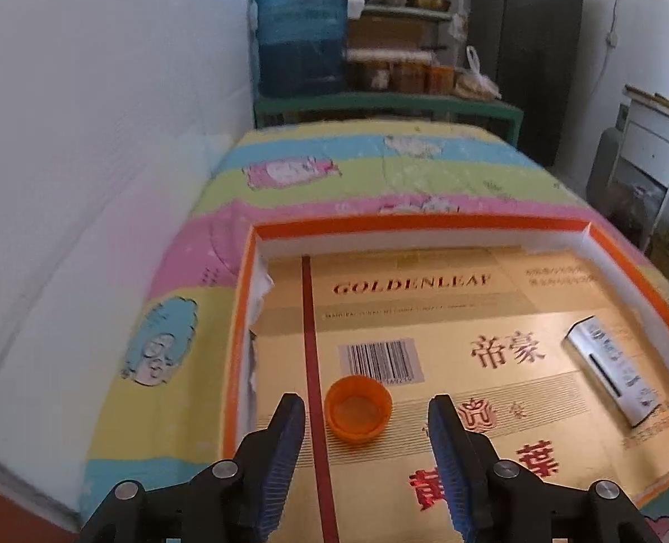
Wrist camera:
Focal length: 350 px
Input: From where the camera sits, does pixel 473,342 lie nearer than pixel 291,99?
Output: Yes
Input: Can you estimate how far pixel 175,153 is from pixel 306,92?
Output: approx 27 inches
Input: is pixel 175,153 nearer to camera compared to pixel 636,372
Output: No
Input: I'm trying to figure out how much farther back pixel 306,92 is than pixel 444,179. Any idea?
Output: It's 19 inches farther away.
